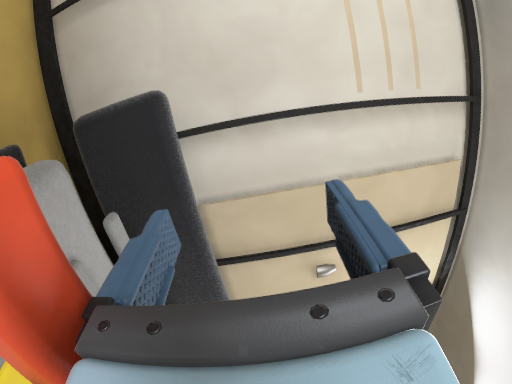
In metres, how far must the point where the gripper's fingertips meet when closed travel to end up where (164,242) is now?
0.052

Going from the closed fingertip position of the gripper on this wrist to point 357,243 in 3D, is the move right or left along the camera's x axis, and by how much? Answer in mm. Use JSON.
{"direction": "right", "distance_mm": 44}

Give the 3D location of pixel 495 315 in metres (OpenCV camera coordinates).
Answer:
(1.690, 0.871, 1.086)

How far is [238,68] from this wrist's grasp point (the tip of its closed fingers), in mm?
1072

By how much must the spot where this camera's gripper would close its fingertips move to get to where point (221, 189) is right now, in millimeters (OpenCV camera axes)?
(-173, -27, 1155)

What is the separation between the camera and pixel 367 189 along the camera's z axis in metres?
1.275

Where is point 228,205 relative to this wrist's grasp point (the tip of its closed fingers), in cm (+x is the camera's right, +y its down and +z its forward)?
(-13.5, 5.4, 113.9)

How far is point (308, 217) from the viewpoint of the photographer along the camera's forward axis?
1.335 metres

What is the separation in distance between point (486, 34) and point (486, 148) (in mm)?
730

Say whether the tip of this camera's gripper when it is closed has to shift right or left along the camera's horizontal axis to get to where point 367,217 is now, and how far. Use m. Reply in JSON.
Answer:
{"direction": "right", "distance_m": 0.052}

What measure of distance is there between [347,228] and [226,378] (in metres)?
0.079

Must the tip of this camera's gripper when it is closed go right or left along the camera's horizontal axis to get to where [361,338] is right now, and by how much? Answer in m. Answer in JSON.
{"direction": "right", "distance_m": 0.027}

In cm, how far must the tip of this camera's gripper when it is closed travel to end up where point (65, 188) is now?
77.7

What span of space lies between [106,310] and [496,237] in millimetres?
1983

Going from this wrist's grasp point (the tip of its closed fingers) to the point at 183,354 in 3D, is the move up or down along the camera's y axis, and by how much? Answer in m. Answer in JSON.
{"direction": "down", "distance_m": 0.024}

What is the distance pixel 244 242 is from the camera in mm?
1392

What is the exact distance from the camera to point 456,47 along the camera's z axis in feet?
3.184

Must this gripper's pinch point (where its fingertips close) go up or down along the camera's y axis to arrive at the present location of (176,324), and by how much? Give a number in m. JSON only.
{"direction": "down", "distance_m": 0.020}

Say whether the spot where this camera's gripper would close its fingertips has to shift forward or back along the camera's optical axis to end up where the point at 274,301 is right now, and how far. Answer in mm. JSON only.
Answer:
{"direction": "back", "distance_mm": 91}

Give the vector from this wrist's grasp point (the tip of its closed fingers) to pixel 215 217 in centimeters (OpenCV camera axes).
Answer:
(-20.7, 11.9, 116.7)
